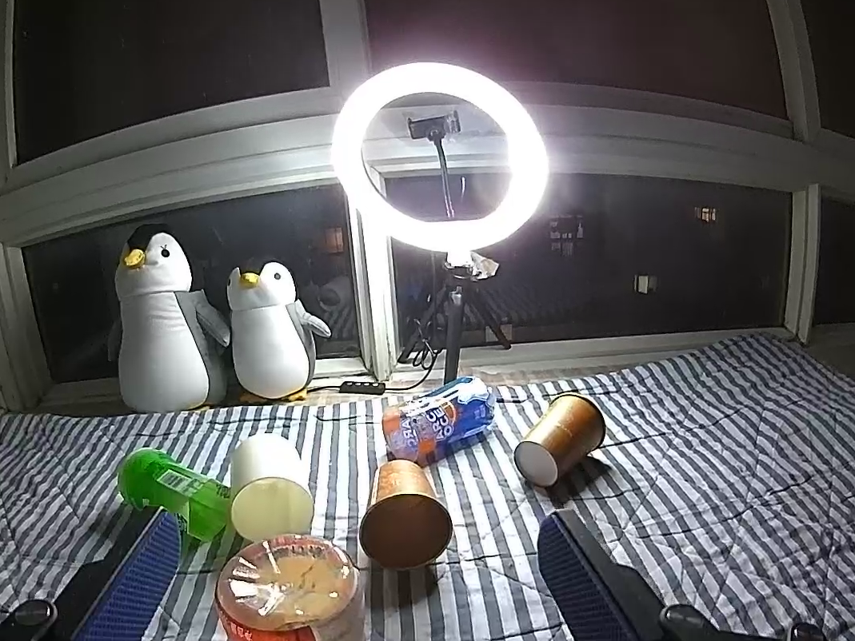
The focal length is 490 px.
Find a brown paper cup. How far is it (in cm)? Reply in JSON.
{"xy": [404, 515], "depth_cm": 37.8}
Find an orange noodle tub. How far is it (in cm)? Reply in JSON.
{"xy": [292, 623], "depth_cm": 23.0}
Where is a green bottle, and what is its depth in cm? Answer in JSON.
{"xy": [176, 492], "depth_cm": 43.2}
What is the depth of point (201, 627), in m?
0.339
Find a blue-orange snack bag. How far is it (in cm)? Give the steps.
Pixel: (440, 420)
Edge pixels: (386, 446), (495, 399)
Span in the image = sqrt((495 - 386)^2 + (446 - 399)^2) = 119 px
True span: about 14.0 cm
Distance = focal length * true span / span in the image = 490 * 14.0 / 119 = 57.6 cm
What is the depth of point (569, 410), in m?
0.475
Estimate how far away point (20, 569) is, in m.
0.393
